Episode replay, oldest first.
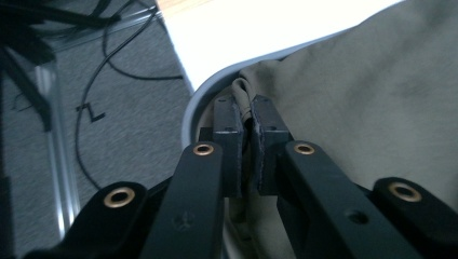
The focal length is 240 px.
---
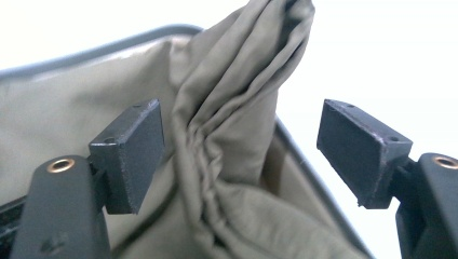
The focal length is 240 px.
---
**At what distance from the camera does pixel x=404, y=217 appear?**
About 7.1 cm.

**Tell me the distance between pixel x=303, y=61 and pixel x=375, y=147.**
About 24.4 cm.

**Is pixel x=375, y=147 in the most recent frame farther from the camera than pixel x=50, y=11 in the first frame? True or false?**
False.

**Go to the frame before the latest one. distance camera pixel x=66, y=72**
About 109.9 cm.

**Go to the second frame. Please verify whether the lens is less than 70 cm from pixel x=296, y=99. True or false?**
True.

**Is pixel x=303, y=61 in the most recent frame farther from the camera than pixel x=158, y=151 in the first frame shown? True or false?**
False.

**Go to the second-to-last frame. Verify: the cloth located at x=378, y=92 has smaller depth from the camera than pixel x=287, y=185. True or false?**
False.

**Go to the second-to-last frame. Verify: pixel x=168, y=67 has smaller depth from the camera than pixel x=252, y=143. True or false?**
False.

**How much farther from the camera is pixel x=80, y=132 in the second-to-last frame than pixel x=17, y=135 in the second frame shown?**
80.8 cm.

